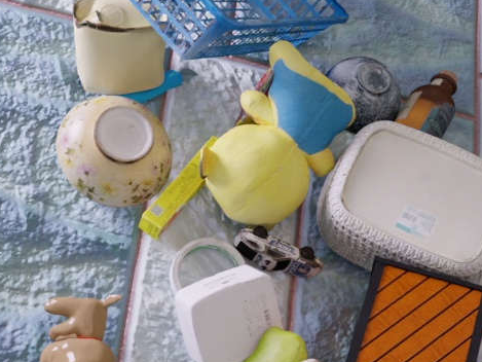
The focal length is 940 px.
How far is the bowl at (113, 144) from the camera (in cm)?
113.6
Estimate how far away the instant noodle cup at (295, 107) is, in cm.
121.4
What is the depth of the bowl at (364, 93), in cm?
128.0
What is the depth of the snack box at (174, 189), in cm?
116.0
